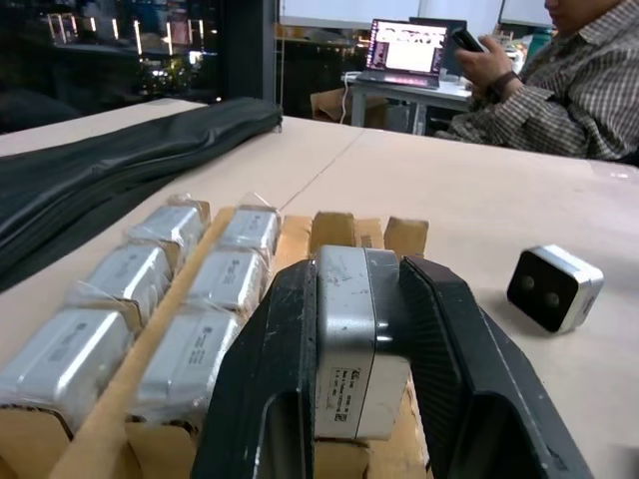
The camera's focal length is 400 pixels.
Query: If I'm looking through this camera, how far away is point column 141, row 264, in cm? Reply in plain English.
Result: 17.6 cm, roughly.
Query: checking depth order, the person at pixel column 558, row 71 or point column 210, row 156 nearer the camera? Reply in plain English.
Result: It looks like point column 210, row 156 is nearer.
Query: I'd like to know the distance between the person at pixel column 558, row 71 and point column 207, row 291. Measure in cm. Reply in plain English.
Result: It's about 92.5 cm.
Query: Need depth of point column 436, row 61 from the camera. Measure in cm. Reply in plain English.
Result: About 134.7 cm.
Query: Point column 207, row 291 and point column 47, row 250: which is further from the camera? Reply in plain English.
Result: That would be point column 47, row 250.
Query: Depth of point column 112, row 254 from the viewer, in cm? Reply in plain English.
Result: Point column 112, row 254 sits about 18.1 cm away.
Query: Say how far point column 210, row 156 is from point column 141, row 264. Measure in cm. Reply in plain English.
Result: ~27.3 cm
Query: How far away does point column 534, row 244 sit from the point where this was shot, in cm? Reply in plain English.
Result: Close to 32.0 cm.
